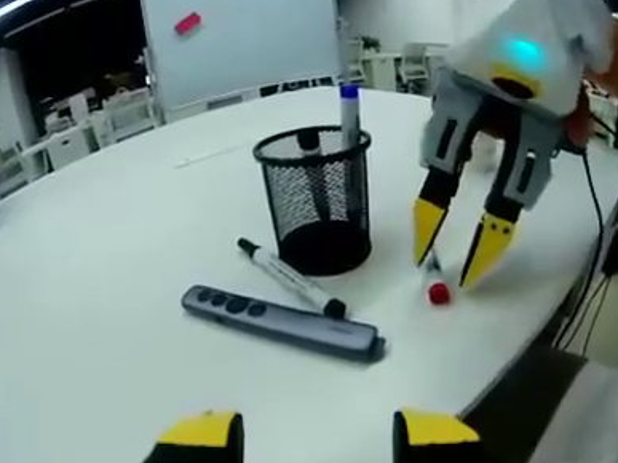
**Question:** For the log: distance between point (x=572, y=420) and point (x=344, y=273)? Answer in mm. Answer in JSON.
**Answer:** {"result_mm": 275}

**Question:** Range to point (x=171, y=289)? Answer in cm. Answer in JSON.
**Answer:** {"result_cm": 27.5}

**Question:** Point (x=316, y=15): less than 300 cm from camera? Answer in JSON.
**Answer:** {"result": true}

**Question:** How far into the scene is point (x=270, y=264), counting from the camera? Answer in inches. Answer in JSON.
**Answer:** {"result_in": 10.5}

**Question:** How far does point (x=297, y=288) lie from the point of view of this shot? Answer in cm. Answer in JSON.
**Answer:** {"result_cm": 24.1}

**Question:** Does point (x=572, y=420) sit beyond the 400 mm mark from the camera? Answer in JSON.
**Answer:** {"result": false}

